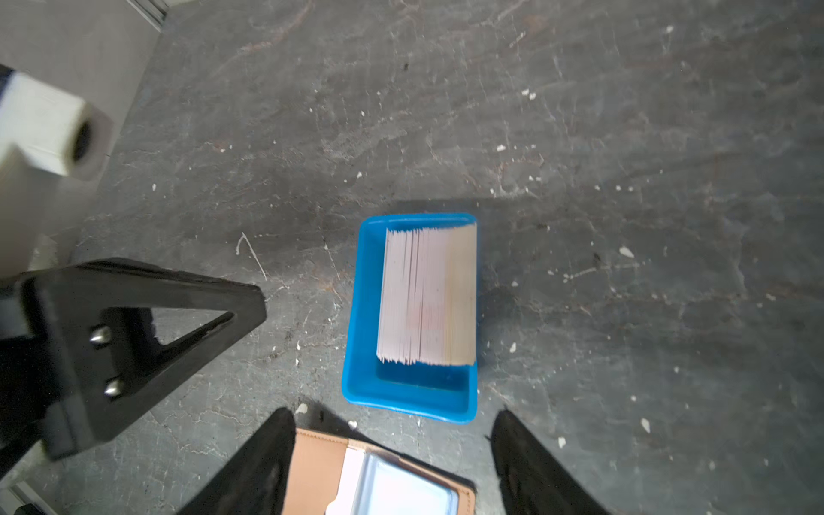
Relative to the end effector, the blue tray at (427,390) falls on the right.
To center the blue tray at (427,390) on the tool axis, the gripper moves 21 mm to the right and 86 mm down.
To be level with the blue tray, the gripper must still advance 85 mm.
